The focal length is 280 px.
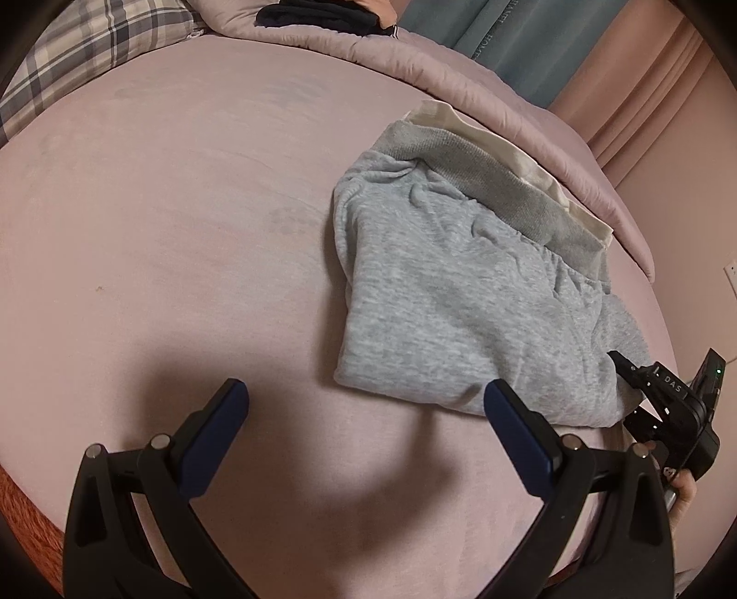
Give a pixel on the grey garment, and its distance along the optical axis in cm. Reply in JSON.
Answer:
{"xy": [460, 295], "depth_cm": 13.4}

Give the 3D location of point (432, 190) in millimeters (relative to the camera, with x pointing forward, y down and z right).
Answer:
(191, -81, 46)

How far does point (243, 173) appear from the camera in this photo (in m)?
0.180

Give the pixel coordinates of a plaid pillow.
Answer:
[92, 60]

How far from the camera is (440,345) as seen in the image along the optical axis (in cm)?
12.0

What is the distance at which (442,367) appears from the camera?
0.117 meters

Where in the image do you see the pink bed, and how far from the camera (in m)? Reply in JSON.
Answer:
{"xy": [184, 230], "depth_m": 0.142}

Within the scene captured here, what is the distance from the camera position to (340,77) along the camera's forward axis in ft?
1.197

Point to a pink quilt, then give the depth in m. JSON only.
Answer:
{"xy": [460, 74], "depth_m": 0.454}

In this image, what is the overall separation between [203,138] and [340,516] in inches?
11.15

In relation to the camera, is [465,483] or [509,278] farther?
[509,278]

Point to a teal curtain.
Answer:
(529, 41)

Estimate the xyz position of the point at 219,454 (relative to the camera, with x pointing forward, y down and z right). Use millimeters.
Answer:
(76, 51, -50)

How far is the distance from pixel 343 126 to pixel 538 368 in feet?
0.951

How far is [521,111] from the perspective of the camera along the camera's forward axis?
0.637m

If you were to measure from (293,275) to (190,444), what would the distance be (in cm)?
10.9

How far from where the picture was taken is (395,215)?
0.161m

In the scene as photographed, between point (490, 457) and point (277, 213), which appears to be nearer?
point (490, 457)

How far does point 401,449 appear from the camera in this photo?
12.5 centimetres

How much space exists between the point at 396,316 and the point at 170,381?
108 mm

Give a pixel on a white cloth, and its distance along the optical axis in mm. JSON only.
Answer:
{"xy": [488, 138], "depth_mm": 167}

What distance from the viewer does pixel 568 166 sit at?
50.6 cm

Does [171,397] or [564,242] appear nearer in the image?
[171,397]
